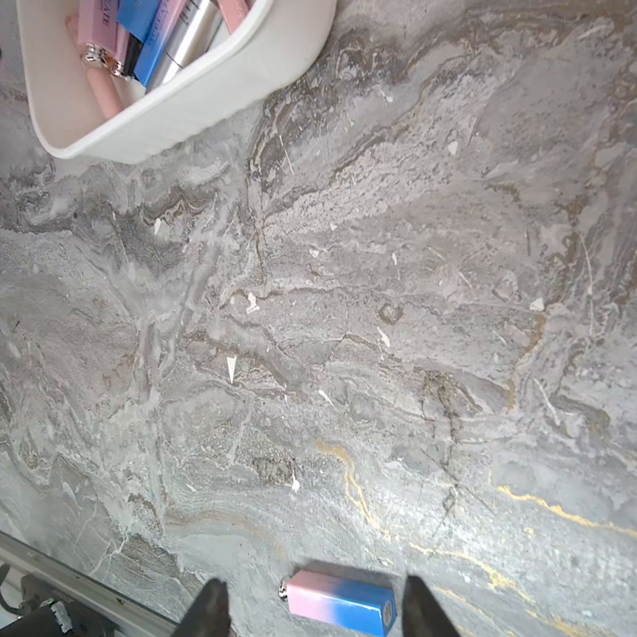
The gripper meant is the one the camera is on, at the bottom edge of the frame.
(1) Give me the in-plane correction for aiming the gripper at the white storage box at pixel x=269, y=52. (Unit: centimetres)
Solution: left 2.7 cm, up 12.8 cm
